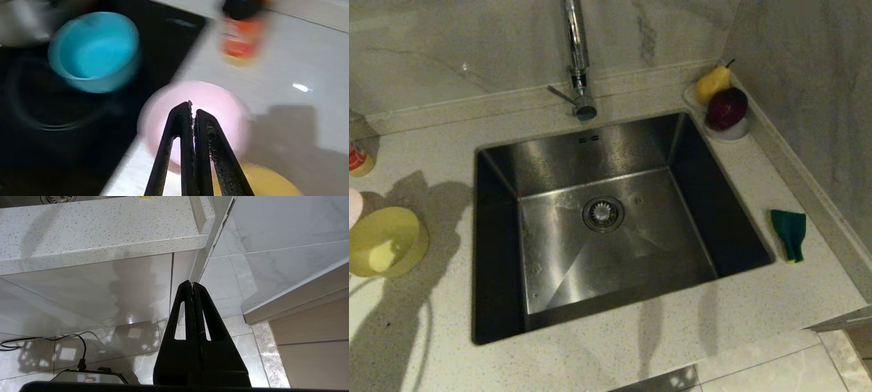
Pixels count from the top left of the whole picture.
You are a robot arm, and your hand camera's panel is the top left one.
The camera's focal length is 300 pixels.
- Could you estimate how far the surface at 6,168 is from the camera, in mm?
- 389 millimetres.
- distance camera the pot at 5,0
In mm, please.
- 374 millimetres.
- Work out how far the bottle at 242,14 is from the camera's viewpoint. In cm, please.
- 35.3 centimetres.
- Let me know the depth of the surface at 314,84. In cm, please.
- 39.1 centimetres.
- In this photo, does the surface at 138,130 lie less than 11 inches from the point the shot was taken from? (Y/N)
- N.
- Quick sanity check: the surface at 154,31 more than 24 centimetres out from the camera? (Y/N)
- Y.
